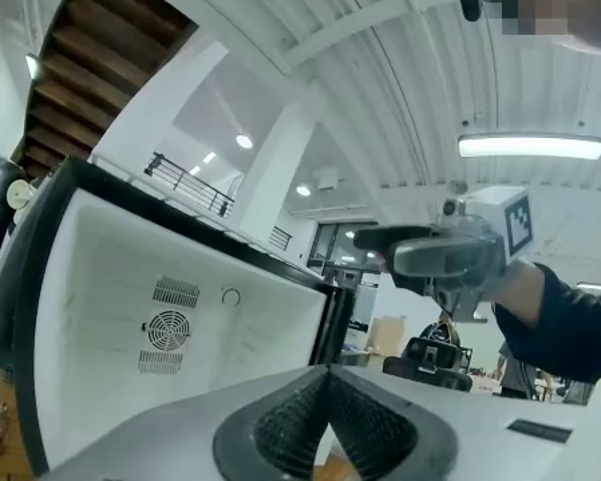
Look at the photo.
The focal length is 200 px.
In this image, which is closer: the surface at (400, 208) or the surface at (466, 204)?
the surface at (466, 204)
i need the depth for the surface at (431, 369)
approx. 807 millimetres
Compare the surface at (337, 228) with the round fan grille seen at (169, 330): which one is closer to the camera?
the round fan grille seen at (169, 330)
